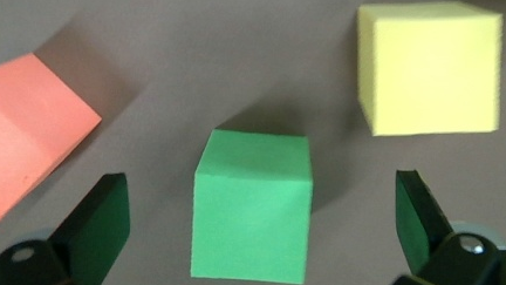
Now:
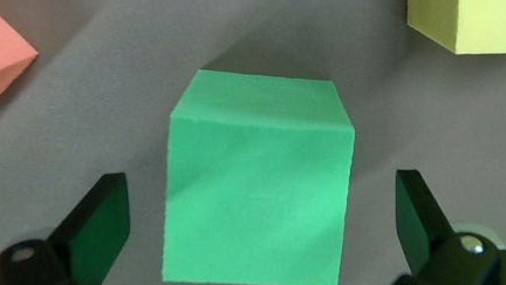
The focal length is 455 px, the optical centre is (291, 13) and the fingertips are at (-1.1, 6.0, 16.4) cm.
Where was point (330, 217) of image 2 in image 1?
[297, 237]
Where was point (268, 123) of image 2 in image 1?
[257, 176]
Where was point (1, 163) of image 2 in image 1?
[76, 194]
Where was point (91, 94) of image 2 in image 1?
[138, 145]
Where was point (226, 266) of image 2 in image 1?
[231, 268]
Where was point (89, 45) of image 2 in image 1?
[137, 112]
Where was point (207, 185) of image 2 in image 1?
[218, 216]
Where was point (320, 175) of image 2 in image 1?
[290, 210]
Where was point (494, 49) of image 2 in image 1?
[400, 132]
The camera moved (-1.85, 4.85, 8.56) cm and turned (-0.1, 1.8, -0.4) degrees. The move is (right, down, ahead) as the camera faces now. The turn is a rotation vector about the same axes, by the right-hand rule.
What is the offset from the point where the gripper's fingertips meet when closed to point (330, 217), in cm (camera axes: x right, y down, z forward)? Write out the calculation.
Match in image 1: (297, 237)
Lens distortion: small
Corrected for the turn = (297, 237) rotated by (0.1, -1.8, 0.4) degrees = (281, 236)
Disparity in x = 281 - 330 = -49 px
Pixels from centre = 281 - 291 = -10 px
Depth = (focal length * move right - pixels from centre * move ahead) / disparity = (455 * (-1.85) - (-10) * 8.56) / (-49) = (-841.75 - (-85.6)) / (-49) = -756.15 / (-49) = 15.4 cm
Right of the camera = (x - centre x) * depth / focal length = (330 - 291) * 15.4 / 455 = 1.3 cm
Down from the camera = (y - centre y) * depth / focal length = (217 - 13) * 15.4 / 455 = 6.9 cm
Offset = (right, down, depth) - fingertips = (1.3, 6.9, 15.4) - (-1.1, 6.0, 16.4) = (2.4, 0.9, -1.0) cm
Is that point where the fingertips would close? maybe
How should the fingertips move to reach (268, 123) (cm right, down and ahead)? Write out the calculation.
Match in image 1: (257, 176)
Lens distortion: small
Corrected for the turn = (257, 176) rotated by (0.1, -1.8, 0.4) degrees = (241, 175)
Disparity in y = 175 - 123 = 52 px
Pixels from centre = 175 - 13 = 162 px
Depth = (focal length * move down - pixels from centre * move ahead) / disparity = (455 * 4.85 - 162 * 8.56) / 52 = (2206.75 - 1386.72) / 52 = 820.03 / 52 = 15.8 cm
Right of the camera = (x - centre x) * depth / focal length = (268 - 291) * 15.8 / 455 = -0.8 cm
Down from the camera = (y - centre y) * depth / focal length = (123 - 13) * 15.8 / 455 = 3.8 cm
Offset = (right, down, depth) - fingertips = (-0.8, 3.8, 15.8) - (-1.1, 6.0, 16.4) = (0.3, -2.2, -0.6) cm
Is that point where the fingertips would close? no
